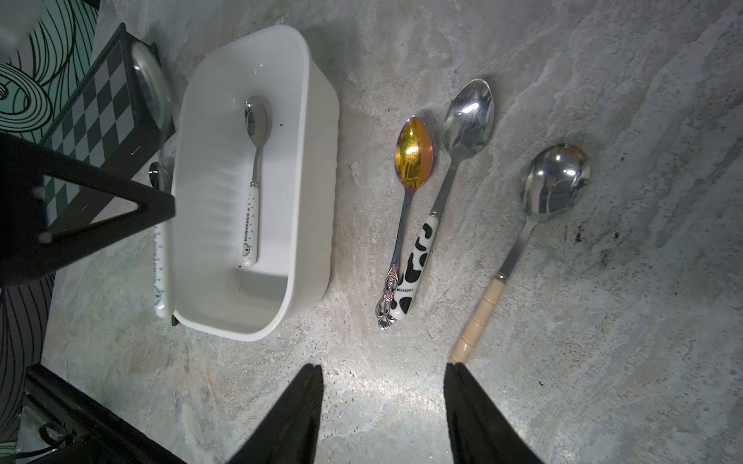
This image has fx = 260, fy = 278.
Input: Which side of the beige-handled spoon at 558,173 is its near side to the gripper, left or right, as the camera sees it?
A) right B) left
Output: B)
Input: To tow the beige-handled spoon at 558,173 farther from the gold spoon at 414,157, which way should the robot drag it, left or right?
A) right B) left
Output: A)
